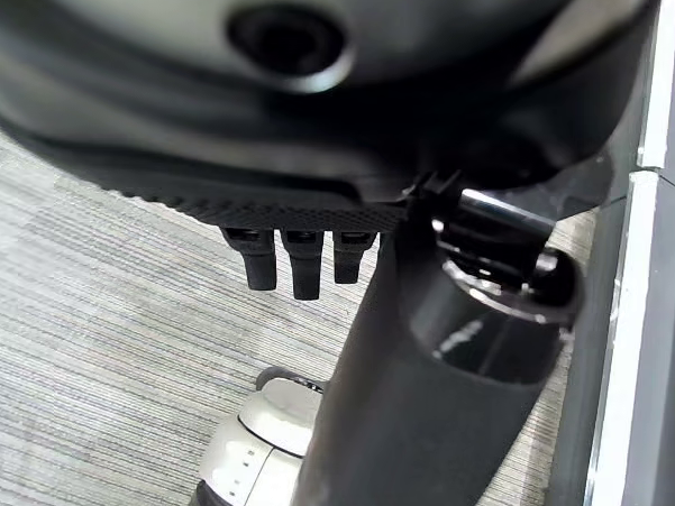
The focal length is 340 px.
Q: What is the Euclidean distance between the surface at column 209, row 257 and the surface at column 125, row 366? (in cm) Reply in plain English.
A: As the crow flies, the surface at column 209, row 257 to the surface at column 125, row 366 is 21.3 centimetres.
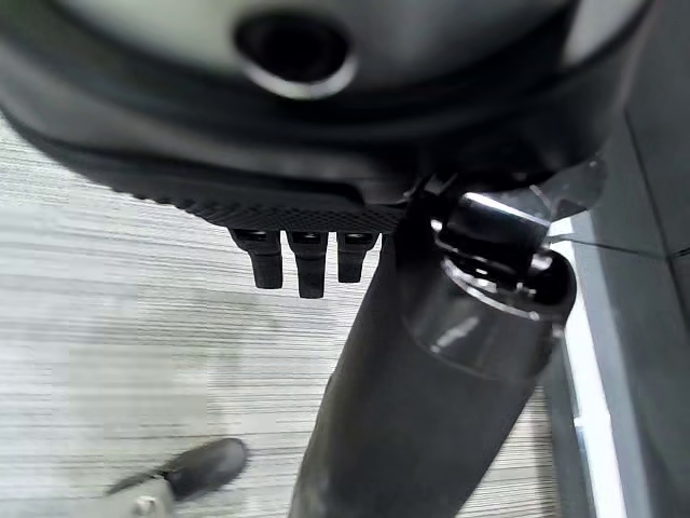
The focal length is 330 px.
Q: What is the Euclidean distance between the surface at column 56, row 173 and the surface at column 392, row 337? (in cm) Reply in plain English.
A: As the crow flies, the surface at column 56, row 173 to the surface at column 392, row 337 is 75.8 centimetres.
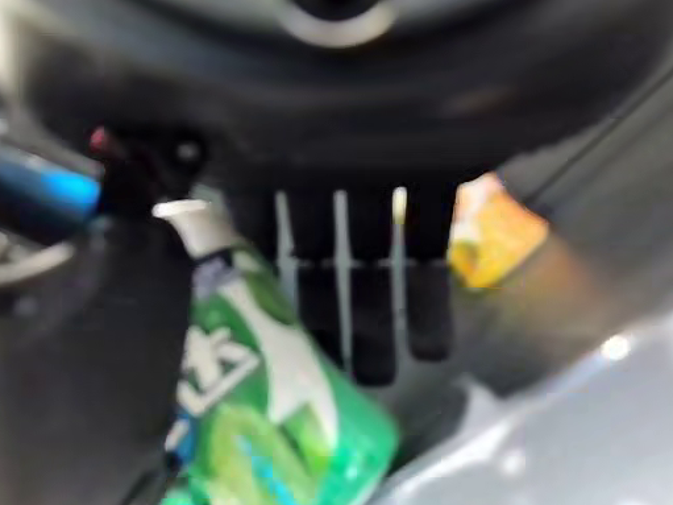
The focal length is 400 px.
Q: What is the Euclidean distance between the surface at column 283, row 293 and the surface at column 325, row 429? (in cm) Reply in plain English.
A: As the crow flies, the surface at column 283, row 293 to the surface at column 325, row 429 is 3.5 centimetres.
